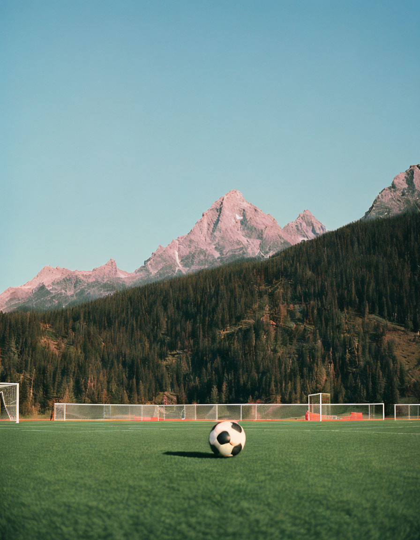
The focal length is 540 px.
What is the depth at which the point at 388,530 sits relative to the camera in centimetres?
521

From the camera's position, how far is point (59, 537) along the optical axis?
197 inches

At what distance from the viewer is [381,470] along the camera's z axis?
9312 mm

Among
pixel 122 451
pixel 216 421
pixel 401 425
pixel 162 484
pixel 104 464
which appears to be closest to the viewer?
pixel 162 484

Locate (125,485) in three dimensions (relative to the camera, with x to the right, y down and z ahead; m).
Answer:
(-1.21, 3.10, 7.70)

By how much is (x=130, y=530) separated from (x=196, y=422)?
3394cm

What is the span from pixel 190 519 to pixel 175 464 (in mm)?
4720

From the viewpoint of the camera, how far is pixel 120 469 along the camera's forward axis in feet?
31.1

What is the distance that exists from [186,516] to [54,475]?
12.7 feet

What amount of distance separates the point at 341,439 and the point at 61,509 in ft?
42.1

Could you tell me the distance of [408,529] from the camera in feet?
17.2

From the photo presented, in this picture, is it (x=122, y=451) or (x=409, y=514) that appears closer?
(x=409, y=514)

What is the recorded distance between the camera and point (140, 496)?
22.4 feet

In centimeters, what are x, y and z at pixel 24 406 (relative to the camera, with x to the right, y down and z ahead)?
(-2681, 1964, 7725)

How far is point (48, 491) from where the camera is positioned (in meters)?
7.30

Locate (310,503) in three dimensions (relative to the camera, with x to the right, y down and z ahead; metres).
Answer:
(1.20, 2.80, 6.41)

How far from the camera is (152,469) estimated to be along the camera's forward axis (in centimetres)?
939

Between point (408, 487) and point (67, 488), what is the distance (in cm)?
481

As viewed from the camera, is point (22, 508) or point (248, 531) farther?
point (22, 508)

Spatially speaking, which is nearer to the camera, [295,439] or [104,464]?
[104,464]

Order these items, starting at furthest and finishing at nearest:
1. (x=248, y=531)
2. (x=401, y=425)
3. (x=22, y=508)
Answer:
(x=401, y=425) > (x=22, y=508) > (x=248, y=531)

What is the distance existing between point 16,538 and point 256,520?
236cm

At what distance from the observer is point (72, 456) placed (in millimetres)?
11867
